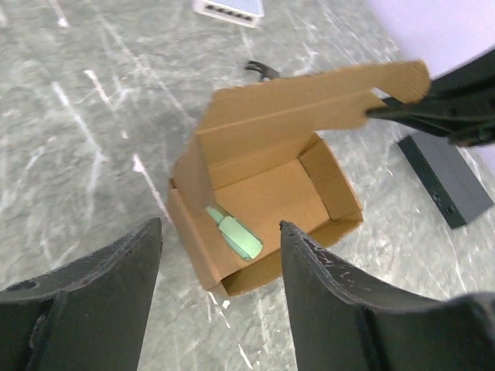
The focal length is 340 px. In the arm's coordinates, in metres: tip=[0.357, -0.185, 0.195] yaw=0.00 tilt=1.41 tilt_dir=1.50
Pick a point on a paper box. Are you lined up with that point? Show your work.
Paper box: at (256, 168)
Spot straight below the gripper: (148, 297)
Offset right in the picture ≈ 0.092 m
Offset up in the picture ≈ 0.140 m
Picture right, in the arm's axes = (cos(yaw), sin(yaw)) = (cos(0.00), sin(0.00)) = (1.000, 0.000)
Picture up, in the arm's axes = (-sin(yaw), cos(yaw)) = (0.000, 1.000)
Move = offset right · picture right + offset up · picture up = 0.092 · (1.000, 0.000) + 0.140 · (0.000, 1.000) = (0.092, 0.140) m
Target = tip + move = (0.357, -0.185) + (0.092, 0.140) = (0.449, -0.045) m
Distance to move = √(0.092² + 0.140²) = 0.168 m
Lined up (within 0.02 m)? 0.168 ≥ 0.02, so no
